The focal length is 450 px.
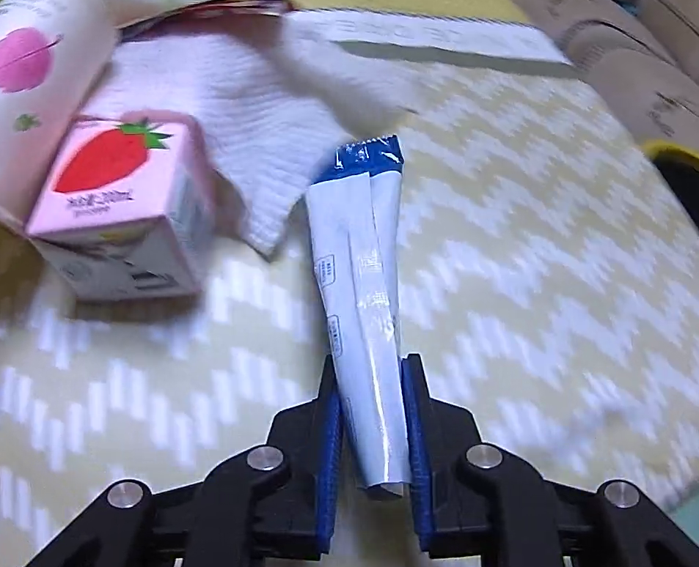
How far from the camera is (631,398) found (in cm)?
15.1

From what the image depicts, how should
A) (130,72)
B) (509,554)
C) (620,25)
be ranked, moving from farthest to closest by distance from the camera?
(620,25)
(130,72)
(509,554)

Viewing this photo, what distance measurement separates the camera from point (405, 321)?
0.155m

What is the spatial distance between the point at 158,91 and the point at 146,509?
12.1 centimetres

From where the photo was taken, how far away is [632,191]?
22.7cm

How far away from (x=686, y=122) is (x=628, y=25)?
0.747 metres

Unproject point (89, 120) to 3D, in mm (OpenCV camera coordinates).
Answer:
(-84, -51, 121)

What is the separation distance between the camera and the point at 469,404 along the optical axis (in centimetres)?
14.2

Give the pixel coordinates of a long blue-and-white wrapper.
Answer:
(362,250)

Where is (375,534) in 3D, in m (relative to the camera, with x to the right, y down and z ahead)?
(0.007, 0.072, 0.116)

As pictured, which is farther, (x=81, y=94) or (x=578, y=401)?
(x=578, y=401)

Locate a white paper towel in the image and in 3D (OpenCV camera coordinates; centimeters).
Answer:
(238, 103), at (-4.0, -6.3, 14.8)

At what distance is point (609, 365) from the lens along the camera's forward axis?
6.20 inches

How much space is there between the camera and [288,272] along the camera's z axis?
0.158m

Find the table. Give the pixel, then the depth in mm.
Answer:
(4, 368), 118 mm

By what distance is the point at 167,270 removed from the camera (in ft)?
0.406

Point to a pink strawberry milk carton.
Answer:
(116,213)

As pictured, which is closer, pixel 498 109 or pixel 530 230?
pixel 530 230

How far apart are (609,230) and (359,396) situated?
170 mm

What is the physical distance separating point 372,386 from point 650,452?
4.82 inches

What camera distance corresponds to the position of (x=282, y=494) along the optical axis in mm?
73

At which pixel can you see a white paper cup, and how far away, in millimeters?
(9, 95), 101 millimeters
